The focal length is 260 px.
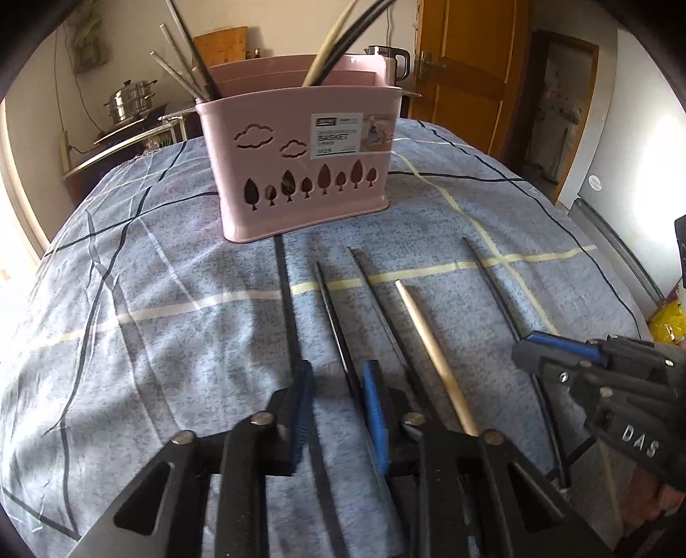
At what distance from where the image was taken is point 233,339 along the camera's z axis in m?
0.134

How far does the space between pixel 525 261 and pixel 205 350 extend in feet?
0.817

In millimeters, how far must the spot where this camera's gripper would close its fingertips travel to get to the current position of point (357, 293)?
49

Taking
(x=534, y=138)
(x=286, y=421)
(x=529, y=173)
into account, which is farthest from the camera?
(x=529, y=173)

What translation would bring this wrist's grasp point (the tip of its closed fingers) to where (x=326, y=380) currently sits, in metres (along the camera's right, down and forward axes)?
(-0.006, 0.004, -0.006)

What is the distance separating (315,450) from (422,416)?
5.3 centimetres

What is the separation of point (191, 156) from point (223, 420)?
0.411 meters

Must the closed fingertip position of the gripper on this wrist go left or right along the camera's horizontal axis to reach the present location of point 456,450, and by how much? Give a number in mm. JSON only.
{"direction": "right", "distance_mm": 34}

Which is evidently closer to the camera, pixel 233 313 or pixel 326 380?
pixel 326 380

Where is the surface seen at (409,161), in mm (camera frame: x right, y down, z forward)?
(90, -180, 299)

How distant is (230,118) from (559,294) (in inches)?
10.83

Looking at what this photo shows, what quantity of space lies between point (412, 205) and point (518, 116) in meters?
3.125

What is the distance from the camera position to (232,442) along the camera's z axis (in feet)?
0.210

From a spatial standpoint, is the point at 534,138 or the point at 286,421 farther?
the point at 534,138

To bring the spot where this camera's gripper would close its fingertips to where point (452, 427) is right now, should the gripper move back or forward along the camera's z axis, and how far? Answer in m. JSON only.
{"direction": "back", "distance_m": 0.021}

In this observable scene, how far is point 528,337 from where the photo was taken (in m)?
0.125

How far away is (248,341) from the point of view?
13.5cm

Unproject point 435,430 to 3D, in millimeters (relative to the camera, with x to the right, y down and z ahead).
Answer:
(30, 41, 72)

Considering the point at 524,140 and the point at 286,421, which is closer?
the point at 286,421

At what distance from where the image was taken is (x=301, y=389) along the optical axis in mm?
97

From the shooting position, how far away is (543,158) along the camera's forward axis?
2.297 meters

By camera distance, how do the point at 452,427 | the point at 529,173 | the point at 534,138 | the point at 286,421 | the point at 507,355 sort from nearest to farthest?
the point at 286,421
the point at 452,427
the point at 507,355
the point at 534,138
the point at 529,173

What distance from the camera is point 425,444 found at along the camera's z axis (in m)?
0.067

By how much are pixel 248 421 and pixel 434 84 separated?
156.9 cm

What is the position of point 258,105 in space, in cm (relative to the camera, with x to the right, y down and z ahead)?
(-4.9, -11.8, 12.2)

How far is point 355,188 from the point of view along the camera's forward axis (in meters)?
0.203

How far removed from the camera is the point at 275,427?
76 mm
